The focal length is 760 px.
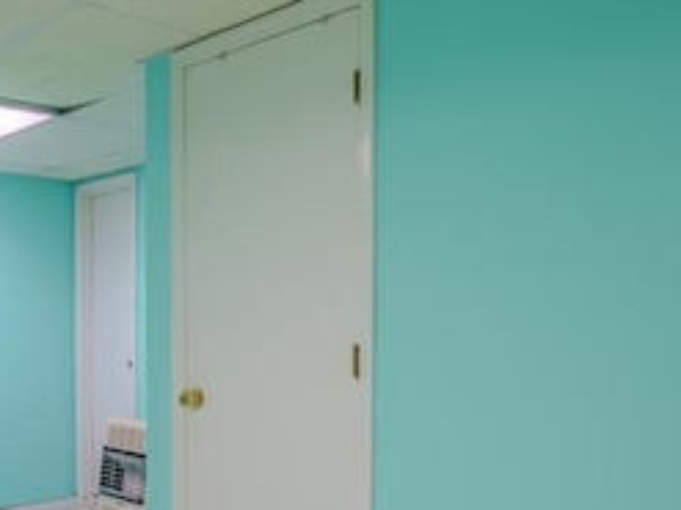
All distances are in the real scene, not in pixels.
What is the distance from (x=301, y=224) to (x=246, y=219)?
265 mm

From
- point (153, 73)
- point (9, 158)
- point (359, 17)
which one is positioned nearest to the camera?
point (359, 17)

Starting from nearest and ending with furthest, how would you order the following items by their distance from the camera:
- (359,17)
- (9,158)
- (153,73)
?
(359,17)
(153,73)
(9,158)

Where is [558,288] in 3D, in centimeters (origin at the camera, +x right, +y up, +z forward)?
(53, -9, 197)

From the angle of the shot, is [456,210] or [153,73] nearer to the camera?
[456,210]

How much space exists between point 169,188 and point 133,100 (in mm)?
780

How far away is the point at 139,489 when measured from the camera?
4450 millimetres

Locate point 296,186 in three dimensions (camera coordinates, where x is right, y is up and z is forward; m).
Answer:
(-0.16, 0.22, 2.54)

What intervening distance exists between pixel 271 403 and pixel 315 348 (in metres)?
0.28

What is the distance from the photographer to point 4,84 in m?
3.23

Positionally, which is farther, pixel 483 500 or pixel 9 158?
pixel 9 158

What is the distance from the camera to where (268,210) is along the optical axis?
2.61 meters

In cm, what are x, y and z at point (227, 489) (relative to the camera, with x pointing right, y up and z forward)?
(-42, -87, 269)

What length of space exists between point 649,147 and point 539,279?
395mm

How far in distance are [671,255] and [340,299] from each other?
955 millimetres

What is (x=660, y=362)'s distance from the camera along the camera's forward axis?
5.94 feet

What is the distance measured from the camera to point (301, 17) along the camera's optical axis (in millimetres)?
2539

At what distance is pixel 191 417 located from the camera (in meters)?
2.84

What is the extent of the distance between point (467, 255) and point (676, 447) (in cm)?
70

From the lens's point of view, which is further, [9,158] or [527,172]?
[9,158]

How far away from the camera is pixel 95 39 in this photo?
2.79m

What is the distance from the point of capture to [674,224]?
1818 millimetres

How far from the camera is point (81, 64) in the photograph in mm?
3042
